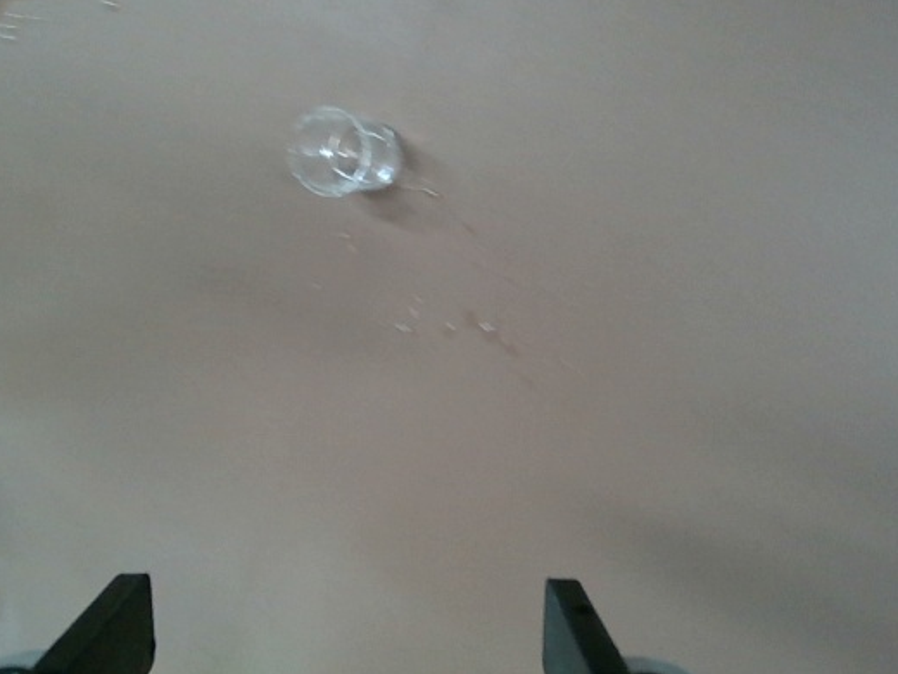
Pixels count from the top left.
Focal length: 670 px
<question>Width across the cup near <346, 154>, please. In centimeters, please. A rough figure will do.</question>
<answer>5 cm</answer>
